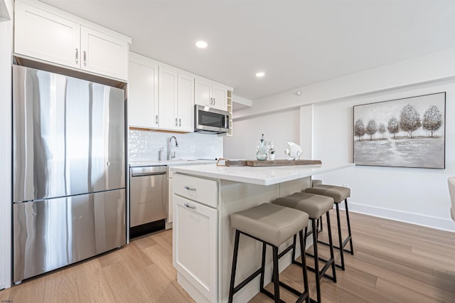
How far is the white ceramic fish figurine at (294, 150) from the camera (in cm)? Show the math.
Opposite edges: (284, 151), (303, 151)
Real span ≈ 20.3 cm
Span in pixels = 303 − 284 = 19 px
Focal length ≈ 180 px
Depth = focal length × real span / span in pixels = 180 × 20.3 / 19 = 192.3 cm
